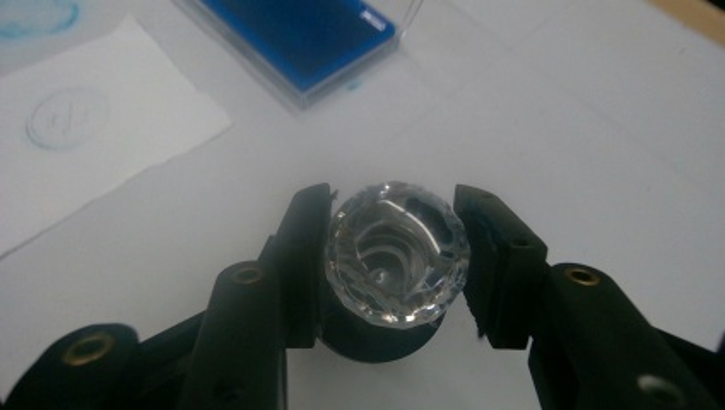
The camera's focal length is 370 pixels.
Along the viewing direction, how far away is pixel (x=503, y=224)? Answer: Its depth is about 8.3 cm.
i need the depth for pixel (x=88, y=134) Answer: Depth: 20.3 cm.
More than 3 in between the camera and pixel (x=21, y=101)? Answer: yes
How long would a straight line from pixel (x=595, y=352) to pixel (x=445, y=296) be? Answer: Roughly 3.5 cm.
